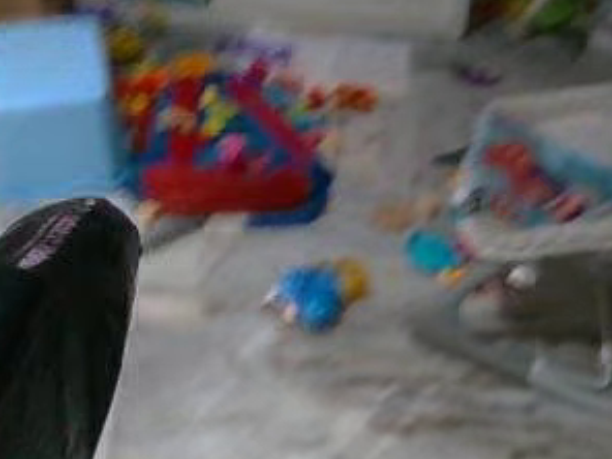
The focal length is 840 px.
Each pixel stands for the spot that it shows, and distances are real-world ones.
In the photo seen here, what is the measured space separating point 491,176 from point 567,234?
211mm

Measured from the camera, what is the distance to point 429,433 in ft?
3.470

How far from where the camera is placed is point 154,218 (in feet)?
4.268

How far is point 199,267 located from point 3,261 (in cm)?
116.5

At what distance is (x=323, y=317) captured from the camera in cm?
115.3

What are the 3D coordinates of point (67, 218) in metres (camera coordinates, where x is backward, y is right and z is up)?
(-0.090, -0.025, 0.001)

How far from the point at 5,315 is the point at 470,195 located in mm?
1058

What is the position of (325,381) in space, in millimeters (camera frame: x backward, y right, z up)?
(-1103, 26, -197)

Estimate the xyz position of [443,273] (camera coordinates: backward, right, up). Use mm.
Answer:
(-1270, 209, -67)

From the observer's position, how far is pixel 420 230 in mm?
1343

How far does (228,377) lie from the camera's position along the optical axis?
1.095 metres

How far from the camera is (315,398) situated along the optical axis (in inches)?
42.62

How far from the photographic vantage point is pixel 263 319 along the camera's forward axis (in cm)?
117.2

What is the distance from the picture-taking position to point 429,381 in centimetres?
111.9

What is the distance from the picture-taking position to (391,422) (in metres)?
1.066
